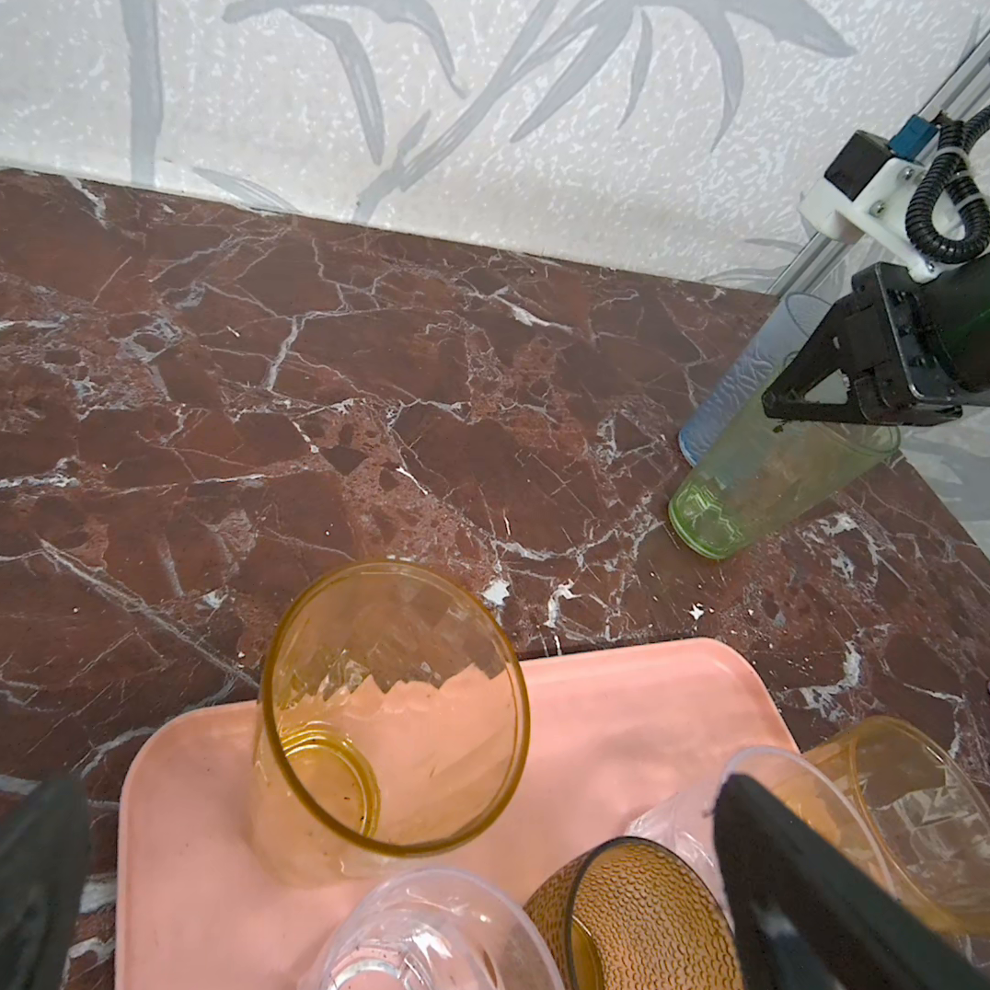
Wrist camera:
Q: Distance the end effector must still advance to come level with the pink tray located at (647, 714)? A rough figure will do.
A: 21 cm.
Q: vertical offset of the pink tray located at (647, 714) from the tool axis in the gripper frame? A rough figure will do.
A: Down 21 cm.
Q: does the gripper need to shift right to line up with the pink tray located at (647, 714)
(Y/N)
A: Y.
